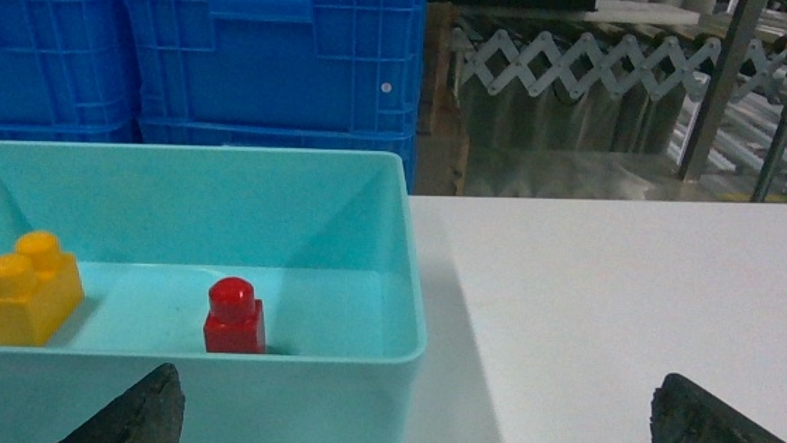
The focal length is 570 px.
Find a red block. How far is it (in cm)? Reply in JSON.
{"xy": [233, 319], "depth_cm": 31.8}
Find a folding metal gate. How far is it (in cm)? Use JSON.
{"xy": [569, 67], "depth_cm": 142.3}
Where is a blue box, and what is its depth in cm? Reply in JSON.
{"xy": [257, 432], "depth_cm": 22.9}
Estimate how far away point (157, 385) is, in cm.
9.1
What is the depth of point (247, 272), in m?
0.439
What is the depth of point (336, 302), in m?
0.411
